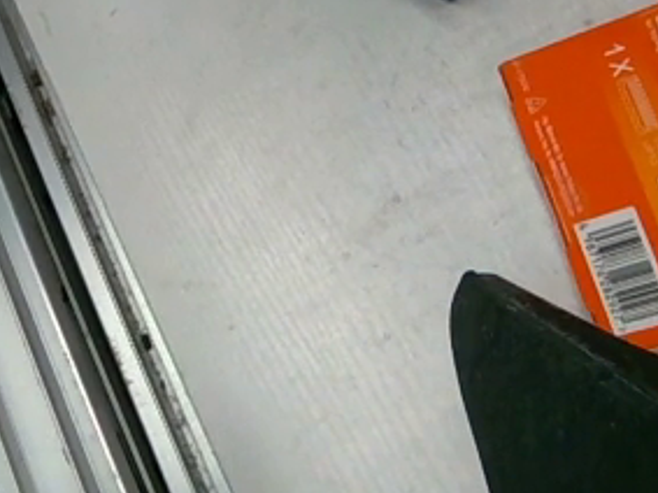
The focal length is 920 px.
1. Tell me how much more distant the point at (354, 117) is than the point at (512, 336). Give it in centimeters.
About 22.0 centimeters.
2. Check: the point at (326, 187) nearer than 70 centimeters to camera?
Yes.
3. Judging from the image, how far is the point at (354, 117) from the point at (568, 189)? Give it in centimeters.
About 8.7 centimeters.
